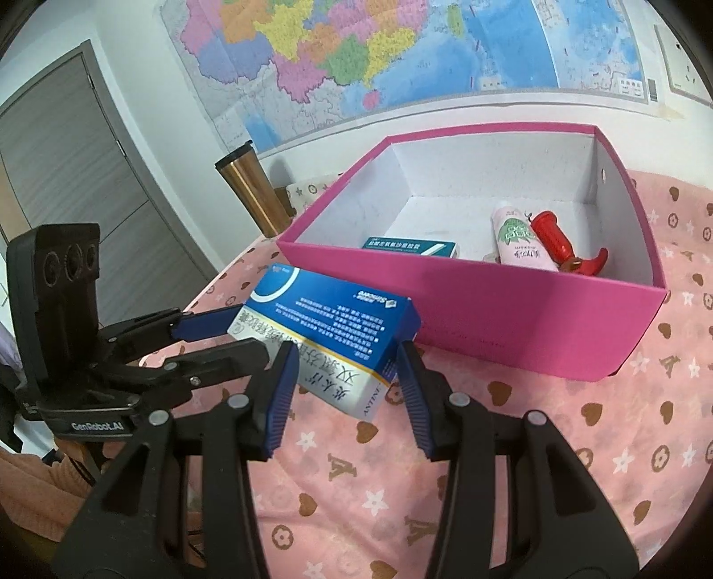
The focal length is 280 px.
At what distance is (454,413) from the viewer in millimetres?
70

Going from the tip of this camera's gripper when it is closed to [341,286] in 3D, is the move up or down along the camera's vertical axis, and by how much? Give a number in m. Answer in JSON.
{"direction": "up", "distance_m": 0.033}

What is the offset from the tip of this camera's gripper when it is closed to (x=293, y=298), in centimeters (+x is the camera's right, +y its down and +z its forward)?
(-3.2, -2.6, 2.9)

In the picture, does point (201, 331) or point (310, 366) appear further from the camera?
point (201, 331)

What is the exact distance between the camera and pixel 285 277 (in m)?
0.17

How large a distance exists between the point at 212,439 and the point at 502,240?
0.24 m

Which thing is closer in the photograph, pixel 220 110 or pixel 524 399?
pixel 524 399

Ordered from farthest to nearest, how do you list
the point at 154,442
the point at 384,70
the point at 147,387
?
1. the point at 384,70
2. the point at 147,387
3. the point at 154,442

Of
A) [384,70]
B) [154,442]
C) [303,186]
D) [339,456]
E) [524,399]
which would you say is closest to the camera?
[154,442]

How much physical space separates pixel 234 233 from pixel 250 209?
0.61 meters

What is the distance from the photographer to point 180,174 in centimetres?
99.3

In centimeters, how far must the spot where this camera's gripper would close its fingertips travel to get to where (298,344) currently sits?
2.7

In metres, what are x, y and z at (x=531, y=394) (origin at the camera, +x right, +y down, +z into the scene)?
(0.133, 0.082, 0.151)

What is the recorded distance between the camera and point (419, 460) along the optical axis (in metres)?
0.15

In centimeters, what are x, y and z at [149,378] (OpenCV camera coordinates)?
(-8.7, 4.4, 9.3)

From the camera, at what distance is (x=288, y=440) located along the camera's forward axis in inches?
8.02

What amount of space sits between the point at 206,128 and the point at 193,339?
742mm

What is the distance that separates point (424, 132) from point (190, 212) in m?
1.30

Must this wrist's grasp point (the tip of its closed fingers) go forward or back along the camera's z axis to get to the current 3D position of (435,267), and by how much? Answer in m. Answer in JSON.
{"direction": "forward", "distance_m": 0.019}

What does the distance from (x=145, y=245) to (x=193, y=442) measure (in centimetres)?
144.6

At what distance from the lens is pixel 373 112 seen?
14.63 inches

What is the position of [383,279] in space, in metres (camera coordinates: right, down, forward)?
(0.026, 0.000, 0.188)

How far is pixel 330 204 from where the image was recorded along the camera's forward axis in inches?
11.50

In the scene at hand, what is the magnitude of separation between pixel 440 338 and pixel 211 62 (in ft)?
2.39

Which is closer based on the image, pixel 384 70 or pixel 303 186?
pixel 384 70

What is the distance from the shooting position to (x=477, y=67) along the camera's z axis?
0.23 m

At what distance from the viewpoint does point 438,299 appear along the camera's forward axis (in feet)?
0.56
